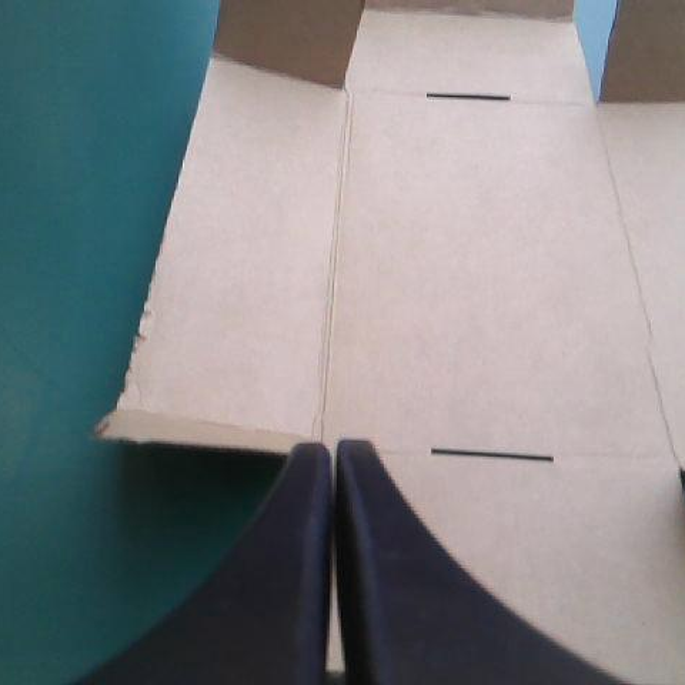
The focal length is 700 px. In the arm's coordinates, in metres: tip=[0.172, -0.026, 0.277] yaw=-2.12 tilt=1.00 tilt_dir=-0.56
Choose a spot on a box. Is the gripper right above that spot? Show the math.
Box: at (477, 271)
Going straight down, the gripper lands: below the image
Offset right in the image ≈ 0.087 m
Offset up in the image ≈ 0.205 m
Image right, in the arm's axes = (cos(yaw), sin(yaw)) = (cos(-2.12), sin(-2.12)) = (-0.522, -0.853)
Image up, in the arm's axes = (-sin(yaw), cos(yaw)) = (0.853, -0.522)
Move = offset right * image right + offset up * image up = 0.087 * (-0.522, -0.853) + 0.205 * (0.853, -0.522) = (0.129, -0.181) m
New position = tip + move = (0.172, -0.026) + (0.129, -0.181) = (0.301, -0.207) m
Distance to move = sqrt(0.129^2 + (-0.181)^2) = 0.222 m
Lined up (within 0.02 m)? 0.222 >= 0.02, so no
